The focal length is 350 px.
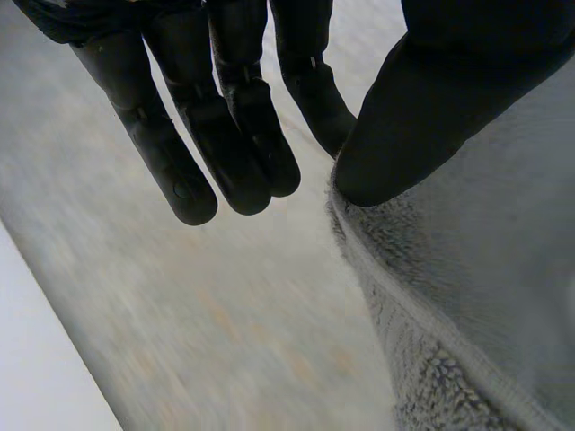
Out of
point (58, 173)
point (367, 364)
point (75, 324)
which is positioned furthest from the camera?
point (58, 173)

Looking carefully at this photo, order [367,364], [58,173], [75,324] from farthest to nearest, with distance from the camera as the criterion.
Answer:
[58,173] → [75,324] → [367,364]

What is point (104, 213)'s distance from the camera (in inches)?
27.53

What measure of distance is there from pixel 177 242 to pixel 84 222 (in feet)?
0.702

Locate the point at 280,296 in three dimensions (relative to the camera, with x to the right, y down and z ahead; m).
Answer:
(-0.013, 0.129, 0.581)

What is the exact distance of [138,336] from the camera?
596 mm

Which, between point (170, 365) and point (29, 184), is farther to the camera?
point (29, 184)

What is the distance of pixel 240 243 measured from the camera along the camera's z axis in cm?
62.6

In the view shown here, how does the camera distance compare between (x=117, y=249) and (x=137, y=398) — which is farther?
(x=117, y=249)

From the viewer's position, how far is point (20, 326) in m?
0.596

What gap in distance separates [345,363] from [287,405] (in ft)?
0.346

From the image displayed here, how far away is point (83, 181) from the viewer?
2.419 ft

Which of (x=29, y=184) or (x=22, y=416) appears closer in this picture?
(x=22, y=416)

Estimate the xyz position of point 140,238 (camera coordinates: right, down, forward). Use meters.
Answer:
(-0.279, 0.038, 0.664)

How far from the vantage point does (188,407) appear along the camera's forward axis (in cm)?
54.3

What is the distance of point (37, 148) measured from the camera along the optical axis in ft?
2.610

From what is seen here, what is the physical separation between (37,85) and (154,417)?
2.743 feet

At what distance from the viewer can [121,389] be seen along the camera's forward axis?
56.9 cm

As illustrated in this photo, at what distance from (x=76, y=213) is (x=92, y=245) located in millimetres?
89

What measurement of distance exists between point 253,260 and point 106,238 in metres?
0.301

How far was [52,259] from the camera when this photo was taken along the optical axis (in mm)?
680

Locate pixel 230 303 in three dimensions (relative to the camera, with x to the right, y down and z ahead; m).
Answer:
(-0.097, 0.143, 0.590)

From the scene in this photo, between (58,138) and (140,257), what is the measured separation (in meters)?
0.383
